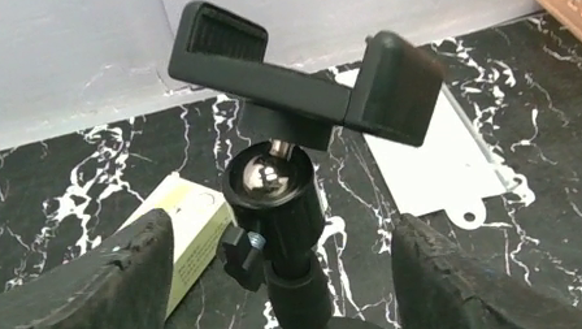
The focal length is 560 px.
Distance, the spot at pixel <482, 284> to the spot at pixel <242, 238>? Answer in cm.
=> 7.8 cm
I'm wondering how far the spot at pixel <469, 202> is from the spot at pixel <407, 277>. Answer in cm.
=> 26.7 cm
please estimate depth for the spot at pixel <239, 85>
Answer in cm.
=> 14.8 cm
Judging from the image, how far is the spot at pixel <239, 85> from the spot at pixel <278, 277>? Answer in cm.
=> 7.2 cm
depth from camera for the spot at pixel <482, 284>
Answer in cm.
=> 9.3 cm
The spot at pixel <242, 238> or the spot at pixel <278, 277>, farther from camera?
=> the spot at pixel <278, 277>
